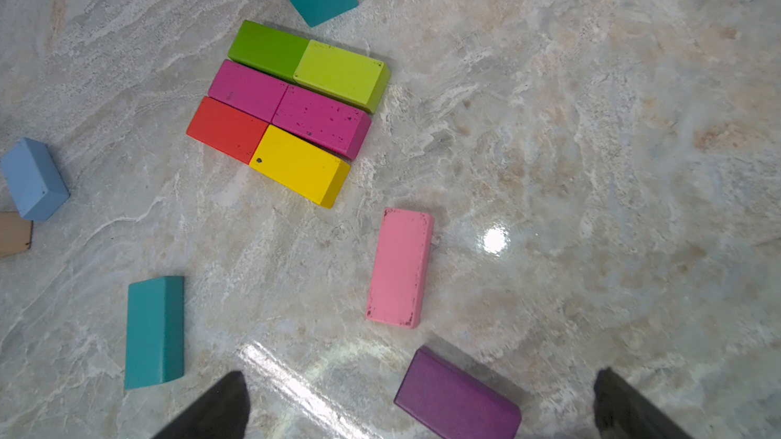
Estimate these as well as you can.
> For the purple blocks at [456, 407], what's the left/right correction for the gripper, in centimeters?
right 1.4 cm
> Give the vertical distance between the gripper's pointing direction and the purple blocks at [456, 407] in the hand-mounted camera view.
A) up 8.5 cm
B) down 8.5 cm
B) down 8.5 cm
> find the forward offset of the purple blocks at [456, 407] from the fingertips along the approach axis
A) 1.4 cm
B) 2.6 cm
C) 0.7 cm
D) 5.1 cm
D) 5.1 cm
